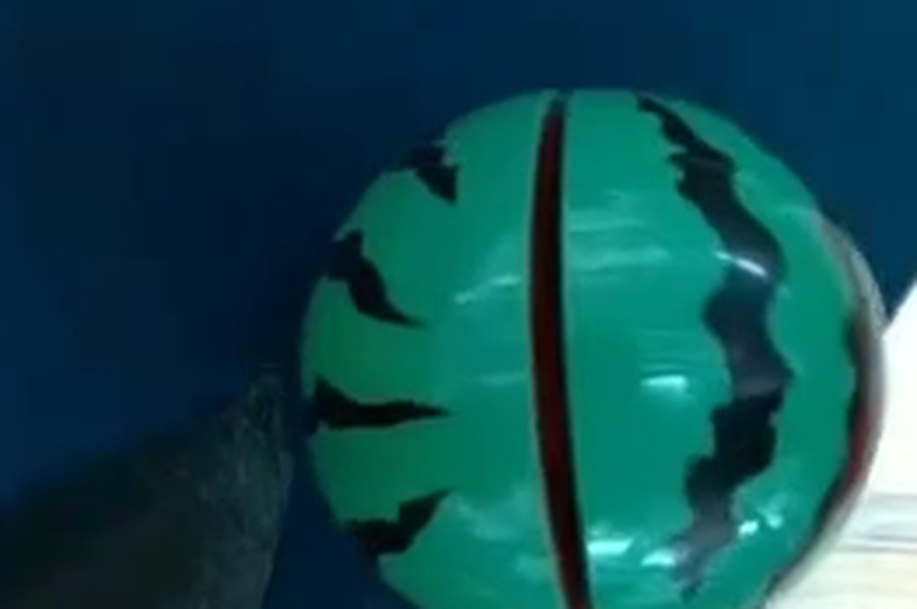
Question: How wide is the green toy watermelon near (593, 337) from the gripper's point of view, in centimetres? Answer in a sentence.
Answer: The real width of the green toy watermelon near (593, 337) is roughly 5.6 cm.

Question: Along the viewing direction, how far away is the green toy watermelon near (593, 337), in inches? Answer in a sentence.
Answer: The green toy watermelon near (593, 337) appears at a camera distance of 3.9 in.

